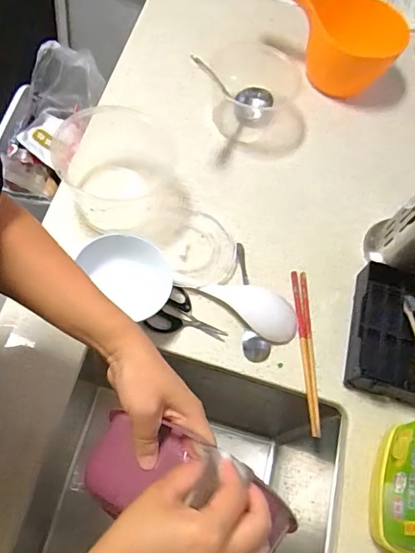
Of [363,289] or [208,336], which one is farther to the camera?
[363,289]

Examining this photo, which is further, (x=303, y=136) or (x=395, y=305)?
(x=303, y=136)

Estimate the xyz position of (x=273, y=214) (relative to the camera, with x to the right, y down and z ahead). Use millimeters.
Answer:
(94, -84, 719)

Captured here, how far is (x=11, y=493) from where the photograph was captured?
17.49 inches

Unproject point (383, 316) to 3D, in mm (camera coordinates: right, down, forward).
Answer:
(242, 67, 660)

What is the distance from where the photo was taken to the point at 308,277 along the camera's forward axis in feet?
2.205

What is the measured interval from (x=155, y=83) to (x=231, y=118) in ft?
0.515

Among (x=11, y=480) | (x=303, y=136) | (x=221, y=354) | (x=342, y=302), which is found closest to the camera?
(x=11, y=480)

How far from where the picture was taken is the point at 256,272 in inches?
25.91

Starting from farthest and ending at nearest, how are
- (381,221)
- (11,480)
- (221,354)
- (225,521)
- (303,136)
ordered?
1. (303,136)
2. (381,221)
3. (221,354)
4. (11,480)
5. (225,521)

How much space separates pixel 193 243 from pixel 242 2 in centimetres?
59.5

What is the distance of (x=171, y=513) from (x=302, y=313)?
0.425 m

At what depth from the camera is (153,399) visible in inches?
12.86

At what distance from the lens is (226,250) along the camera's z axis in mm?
670

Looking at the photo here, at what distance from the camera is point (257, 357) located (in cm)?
60.1

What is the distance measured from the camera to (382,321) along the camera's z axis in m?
0.657

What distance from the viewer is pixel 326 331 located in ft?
2.094

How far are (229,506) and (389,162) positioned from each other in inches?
27.89

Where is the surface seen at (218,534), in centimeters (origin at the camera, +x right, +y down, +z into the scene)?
(0.7, 16.5, 25.5)

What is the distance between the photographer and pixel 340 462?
0.554 meters

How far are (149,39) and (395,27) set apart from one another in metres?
0.416

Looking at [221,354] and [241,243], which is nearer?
[221,354]

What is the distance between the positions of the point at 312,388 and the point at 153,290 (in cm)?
24.9
